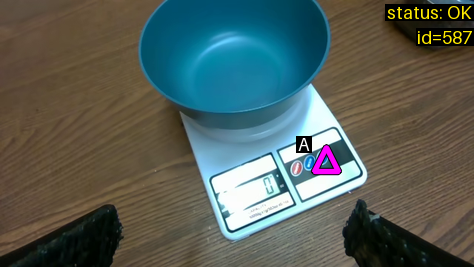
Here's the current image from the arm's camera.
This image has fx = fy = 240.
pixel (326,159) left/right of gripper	right
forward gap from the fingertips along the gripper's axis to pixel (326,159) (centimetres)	13.2
